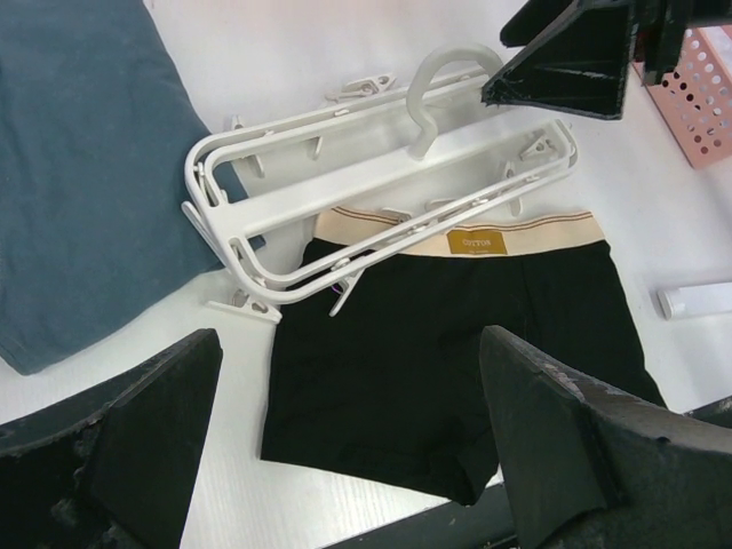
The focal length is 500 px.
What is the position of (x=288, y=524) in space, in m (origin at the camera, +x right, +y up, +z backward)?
(-0.052, -0.168, -0.328)

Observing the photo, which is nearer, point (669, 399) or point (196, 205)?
point (196, 205)

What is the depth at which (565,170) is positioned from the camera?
47.8 cm

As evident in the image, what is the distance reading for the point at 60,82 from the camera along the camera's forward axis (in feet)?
1.07

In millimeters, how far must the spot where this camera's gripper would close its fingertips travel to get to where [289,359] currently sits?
217

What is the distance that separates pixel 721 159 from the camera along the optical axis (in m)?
0.56

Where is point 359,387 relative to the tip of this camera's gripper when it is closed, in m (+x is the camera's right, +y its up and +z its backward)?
(0.000, -0.065, -0.218)

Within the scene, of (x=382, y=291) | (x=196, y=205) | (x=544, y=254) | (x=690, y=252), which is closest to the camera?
(x=196, y=205)

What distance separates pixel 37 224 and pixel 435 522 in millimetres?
339

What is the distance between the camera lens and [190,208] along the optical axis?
1.086 ft

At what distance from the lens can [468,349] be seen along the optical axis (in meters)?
0.40

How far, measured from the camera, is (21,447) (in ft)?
0.21

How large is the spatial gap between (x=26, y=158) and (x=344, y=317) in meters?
0.24

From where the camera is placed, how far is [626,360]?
0.46m

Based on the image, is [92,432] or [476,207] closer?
[92,432]

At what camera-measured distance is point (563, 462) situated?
0.296 ft

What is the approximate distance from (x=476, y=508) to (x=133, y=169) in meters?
0.35

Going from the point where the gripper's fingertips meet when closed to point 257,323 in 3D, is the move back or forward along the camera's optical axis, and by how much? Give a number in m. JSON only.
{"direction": "forward", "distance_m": 0.211}

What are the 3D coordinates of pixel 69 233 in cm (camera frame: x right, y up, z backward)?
(-18.8, 2.6, -30.7)

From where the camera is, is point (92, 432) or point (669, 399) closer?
point (92, 432)

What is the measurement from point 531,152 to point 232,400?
0.36 m

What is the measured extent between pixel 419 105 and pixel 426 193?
101 millimetres

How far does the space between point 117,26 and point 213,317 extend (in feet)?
0.73

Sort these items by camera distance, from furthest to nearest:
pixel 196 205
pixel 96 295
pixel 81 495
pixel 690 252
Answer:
pixel 690 252, pixel 196 205, pixel 96 295, pixel 81 495

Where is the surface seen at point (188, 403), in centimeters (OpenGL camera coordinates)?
(-4.3, -3.1, -11.8)

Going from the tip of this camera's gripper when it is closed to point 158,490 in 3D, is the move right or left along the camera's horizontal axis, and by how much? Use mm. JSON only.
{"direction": "left", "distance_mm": 38}

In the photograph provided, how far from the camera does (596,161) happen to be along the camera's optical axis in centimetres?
52.9
